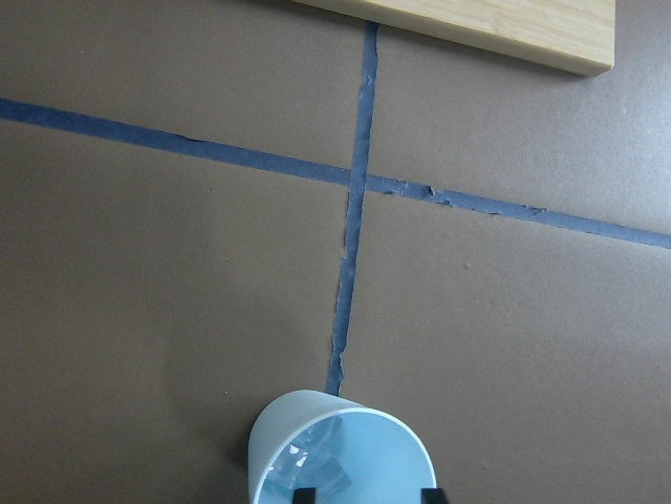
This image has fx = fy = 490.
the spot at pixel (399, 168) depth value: 29.6 centimeters
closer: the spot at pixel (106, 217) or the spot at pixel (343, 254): The spot at pixel (106, 217)
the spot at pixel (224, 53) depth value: 26.5 centimeters
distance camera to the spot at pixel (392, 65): 29.8 centimeters
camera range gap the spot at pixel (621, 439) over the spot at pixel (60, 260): 10.7 centimeters
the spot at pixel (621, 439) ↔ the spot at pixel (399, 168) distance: 24.9 centimeters
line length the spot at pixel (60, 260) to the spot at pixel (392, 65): 21.5 centimeters
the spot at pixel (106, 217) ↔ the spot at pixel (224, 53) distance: 10.8 centimeters
